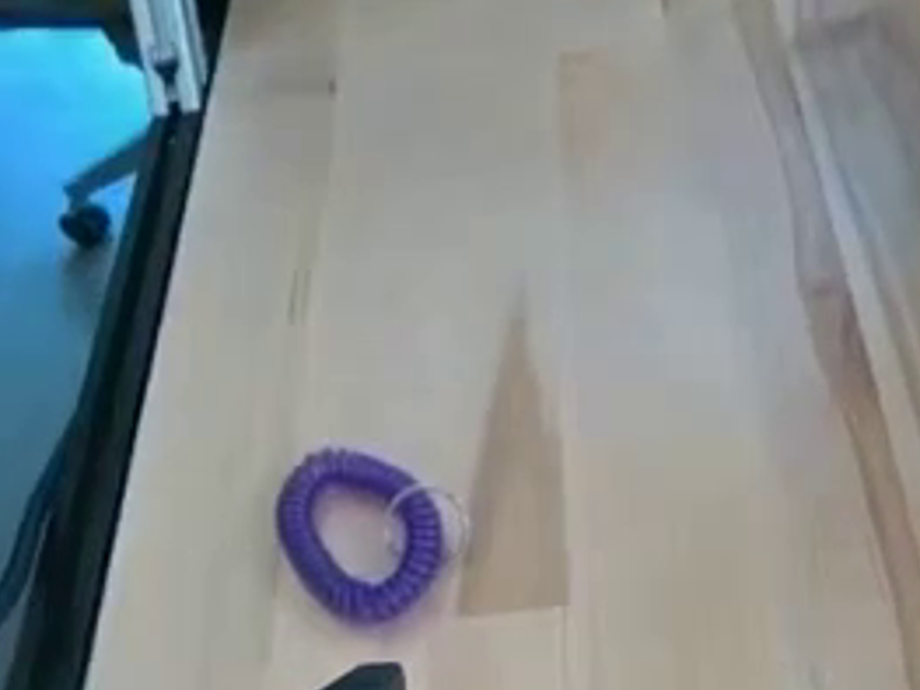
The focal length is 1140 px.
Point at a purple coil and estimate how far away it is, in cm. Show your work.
Pixel: (341, 471)
Opposite edges: (306, 586), (414, 477)
Size in the image = √((414 − 306)² + (586 − 477)²) = 153 px
Physical size ≈ 4.2 cm
Depth = focal length × physical size ÷ size in the image = 1140 × 4.2 ÷ 153 = 31.3 cm
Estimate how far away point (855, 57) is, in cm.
42.6
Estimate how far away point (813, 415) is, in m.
0.33
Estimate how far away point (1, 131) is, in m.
1.82
